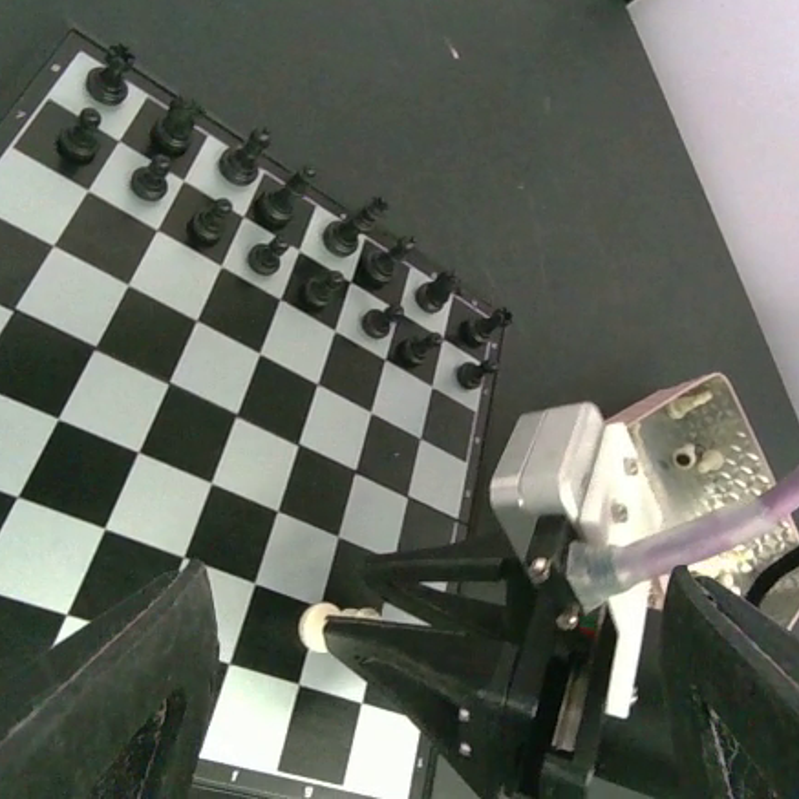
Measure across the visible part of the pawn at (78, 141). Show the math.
Real size: about 2.0 cm
Edge pixels: (78, 114), (78, 163)
Size in pixels = 163 - 114 = 49 px
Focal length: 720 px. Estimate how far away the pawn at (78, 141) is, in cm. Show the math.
Depth = focal length * real size / size in pixels = 720 * 2.0 / 49 = 29.4 cm
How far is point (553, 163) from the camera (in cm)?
56.5
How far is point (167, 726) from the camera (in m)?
0.083
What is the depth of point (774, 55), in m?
0.709
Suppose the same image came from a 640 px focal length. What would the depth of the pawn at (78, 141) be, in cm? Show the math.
Depth = focal length * real size / size in pixels = 640 * 2.0 / 49 = 26.1 cm
